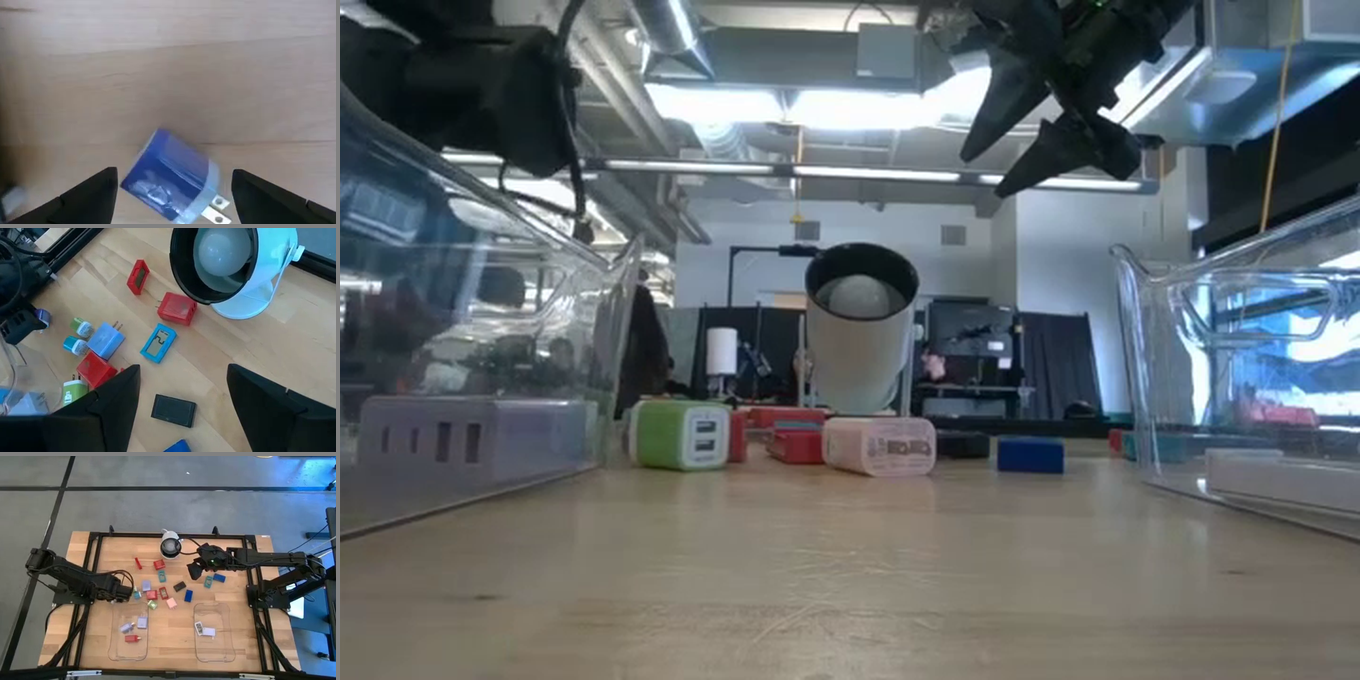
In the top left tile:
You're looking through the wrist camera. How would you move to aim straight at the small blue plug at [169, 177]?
left: 0.3 centimetres, up: 0.6 centimetres
